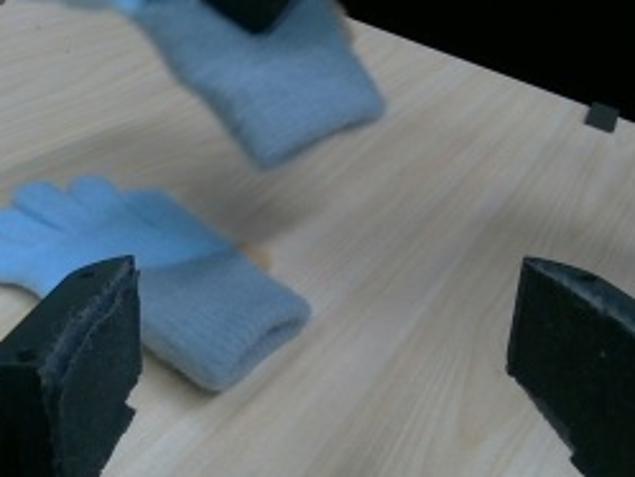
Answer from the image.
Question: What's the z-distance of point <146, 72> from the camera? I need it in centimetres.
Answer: 36 centimetres

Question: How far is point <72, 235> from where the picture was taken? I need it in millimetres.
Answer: 215 millimetres

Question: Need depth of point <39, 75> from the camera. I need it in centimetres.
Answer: 33 centimetres

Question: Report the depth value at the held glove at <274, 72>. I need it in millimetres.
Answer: 172 millimetres

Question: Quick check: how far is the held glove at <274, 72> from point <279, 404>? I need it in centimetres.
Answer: 11 centimetres

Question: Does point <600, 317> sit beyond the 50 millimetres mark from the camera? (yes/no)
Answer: yes

